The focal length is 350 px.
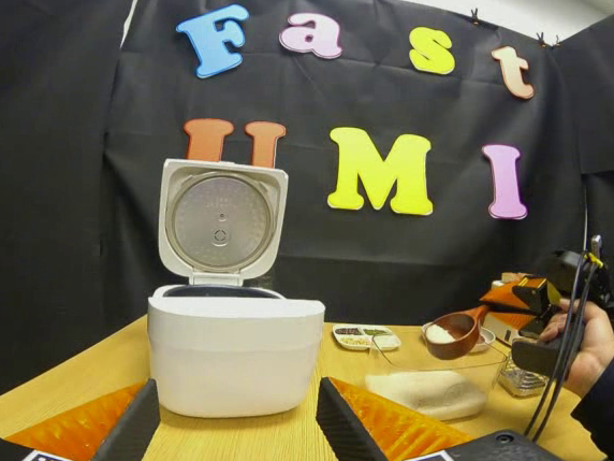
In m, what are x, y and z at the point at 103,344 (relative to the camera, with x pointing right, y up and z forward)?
(-0.382, -0.251, 0.539)

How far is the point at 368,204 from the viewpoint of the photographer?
1011mm

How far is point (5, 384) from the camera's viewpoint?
508mm

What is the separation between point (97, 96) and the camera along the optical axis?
81.4cm

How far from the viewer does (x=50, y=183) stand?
687mm

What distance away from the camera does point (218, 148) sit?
3.205 ft

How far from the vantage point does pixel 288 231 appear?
0.989 meters

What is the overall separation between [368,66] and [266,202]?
763mm

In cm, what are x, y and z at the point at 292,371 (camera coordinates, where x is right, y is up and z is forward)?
(-1.3, -19.9, 39.6)

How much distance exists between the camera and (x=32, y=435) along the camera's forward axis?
0.062 meters

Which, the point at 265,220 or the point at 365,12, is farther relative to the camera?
the point at 365,12

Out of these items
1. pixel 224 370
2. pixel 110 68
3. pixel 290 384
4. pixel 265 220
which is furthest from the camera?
pixel 110 68

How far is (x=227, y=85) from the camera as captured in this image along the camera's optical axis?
3.224ft

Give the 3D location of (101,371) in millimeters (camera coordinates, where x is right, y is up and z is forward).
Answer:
(-317, -257, 429)

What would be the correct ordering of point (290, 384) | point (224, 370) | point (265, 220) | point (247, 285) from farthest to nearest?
point (247, 285) → point (265, 220) → point (290, 384) → point (224, 370)

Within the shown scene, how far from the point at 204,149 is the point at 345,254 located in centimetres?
54.8

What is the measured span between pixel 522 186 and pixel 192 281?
1.067m

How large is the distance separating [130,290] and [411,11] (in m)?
1.542

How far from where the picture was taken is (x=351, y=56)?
1023 millimetres

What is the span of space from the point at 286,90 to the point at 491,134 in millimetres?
711

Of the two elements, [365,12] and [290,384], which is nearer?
[290,384]

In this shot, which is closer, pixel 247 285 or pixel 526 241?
pixel 247 285

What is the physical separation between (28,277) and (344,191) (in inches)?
35.75
